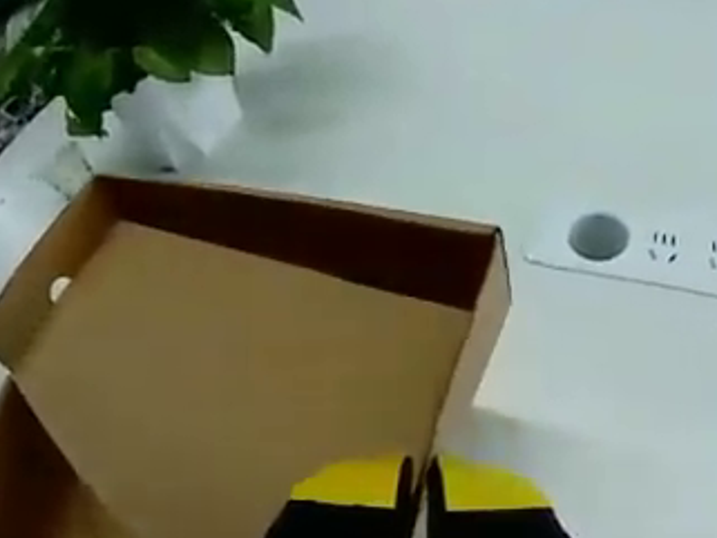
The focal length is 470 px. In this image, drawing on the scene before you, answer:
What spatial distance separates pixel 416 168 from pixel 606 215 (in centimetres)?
16.3

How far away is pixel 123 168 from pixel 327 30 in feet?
1.251

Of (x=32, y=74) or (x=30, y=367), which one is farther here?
(x=32, y=74)

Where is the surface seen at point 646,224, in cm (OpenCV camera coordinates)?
(19.2, -2.8, 27.3)

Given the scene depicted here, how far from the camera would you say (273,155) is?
478 millimetres

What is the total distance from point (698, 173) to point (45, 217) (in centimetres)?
83.1

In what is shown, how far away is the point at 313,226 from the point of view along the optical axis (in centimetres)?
20.1

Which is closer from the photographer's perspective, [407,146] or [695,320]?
[695,320]

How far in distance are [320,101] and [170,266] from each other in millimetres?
331

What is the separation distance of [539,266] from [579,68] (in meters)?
0.257

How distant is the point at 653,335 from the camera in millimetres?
228

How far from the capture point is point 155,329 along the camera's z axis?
0.233 meters

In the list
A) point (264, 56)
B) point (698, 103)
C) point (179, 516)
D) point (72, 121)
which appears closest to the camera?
point (179, 516)

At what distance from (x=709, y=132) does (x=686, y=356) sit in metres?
0.214

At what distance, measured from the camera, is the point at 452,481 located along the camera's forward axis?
99 millimetres

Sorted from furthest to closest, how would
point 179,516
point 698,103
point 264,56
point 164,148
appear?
point 264,56 → point 164,148 → point 698,103 → point 179,516

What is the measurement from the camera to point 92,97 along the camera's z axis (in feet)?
1.118

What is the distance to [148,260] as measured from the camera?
0.271 meters

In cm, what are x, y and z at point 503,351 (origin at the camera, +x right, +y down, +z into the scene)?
(8.3, 4.9, 26.0)

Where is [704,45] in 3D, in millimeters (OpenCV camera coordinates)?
(373, -243, 369)

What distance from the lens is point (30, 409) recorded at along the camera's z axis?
22.7 cm

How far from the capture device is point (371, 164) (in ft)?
1.348
